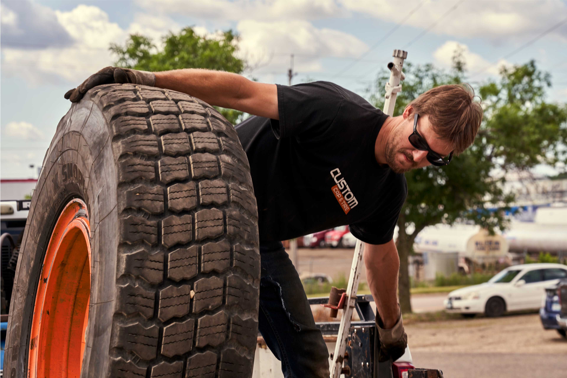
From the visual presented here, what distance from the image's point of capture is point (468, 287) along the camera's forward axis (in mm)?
17828

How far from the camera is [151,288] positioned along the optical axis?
136 centimetres

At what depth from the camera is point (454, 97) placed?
2.57 metres

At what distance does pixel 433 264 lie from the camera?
29.2 meters

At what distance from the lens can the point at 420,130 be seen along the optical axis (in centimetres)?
253

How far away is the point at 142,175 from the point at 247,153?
1170 millimetres

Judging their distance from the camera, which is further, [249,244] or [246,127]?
[246,127]

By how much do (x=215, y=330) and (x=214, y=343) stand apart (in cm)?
4

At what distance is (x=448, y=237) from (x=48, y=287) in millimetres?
34862

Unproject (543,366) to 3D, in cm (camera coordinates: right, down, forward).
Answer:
(491, 336, 1032)

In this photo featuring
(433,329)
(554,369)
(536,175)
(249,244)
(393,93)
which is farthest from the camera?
(536,175)

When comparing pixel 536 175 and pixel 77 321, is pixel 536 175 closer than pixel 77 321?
No

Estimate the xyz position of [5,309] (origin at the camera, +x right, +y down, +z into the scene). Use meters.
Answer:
(-1.98, 0.86, 3.89)

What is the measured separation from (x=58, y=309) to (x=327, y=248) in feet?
138

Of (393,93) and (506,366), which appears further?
(506,366)

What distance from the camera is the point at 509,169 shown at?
16.3m

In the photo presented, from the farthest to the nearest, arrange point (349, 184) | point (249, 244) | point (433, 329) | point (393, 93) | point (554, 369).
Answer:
point (433, 329)
point (554, 369)
point (393, 93)
point (349, 184)
point (249, 244)

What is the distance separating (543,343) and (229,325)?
13436 mm

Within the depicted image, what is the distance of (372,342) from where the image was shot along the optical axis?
299cm

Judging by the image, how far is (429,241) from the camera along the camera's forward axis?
37562 millimetres

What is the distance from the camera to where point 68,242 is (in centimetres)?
193

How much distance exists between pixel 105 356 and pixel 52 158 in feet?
3.07

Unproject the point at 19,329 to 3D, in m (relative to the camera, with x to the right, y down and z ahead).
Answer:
(-1.03, 0.54, 2.12)
